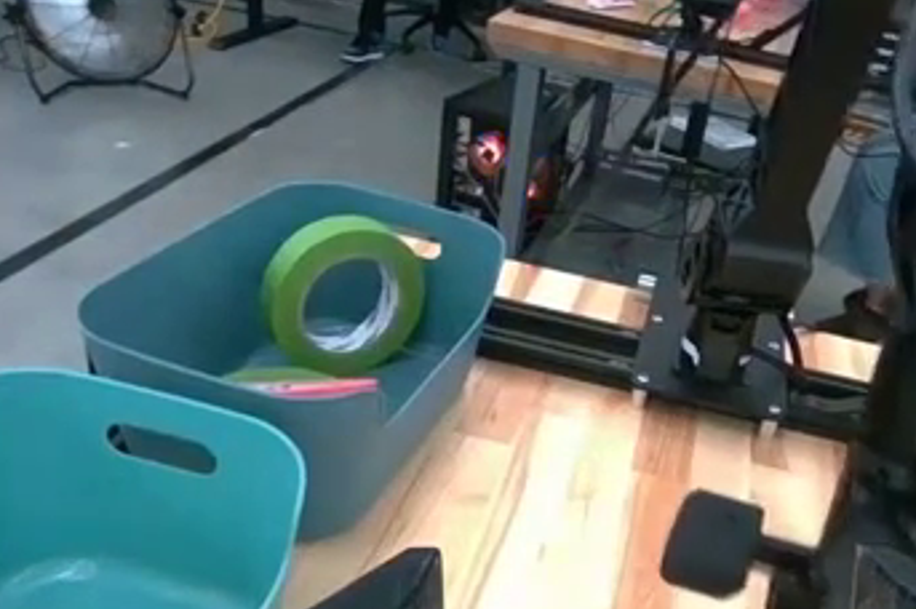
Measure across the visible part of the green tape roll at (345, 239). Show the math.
Real size ≈ 12.0 cm
Opposite edges: (263, 296), (423, 296)
Size in pixels = 423 − 263 = 160 px
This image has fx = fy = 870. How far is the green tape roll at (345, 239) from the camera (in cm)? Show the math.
Depth = focal length × real size / size in pixels = 870 × 12.0 / 160 = 65.2 cm
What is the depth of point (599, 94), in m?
2.815
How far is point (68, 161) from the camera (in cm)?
282.7
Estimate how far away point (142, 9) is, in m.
3.259
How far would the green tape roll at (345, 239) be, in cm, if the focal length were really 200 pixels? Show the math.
Depth = focal length × real size / size in pixels = 200 × 12.0 / 160 = 15.0 cm
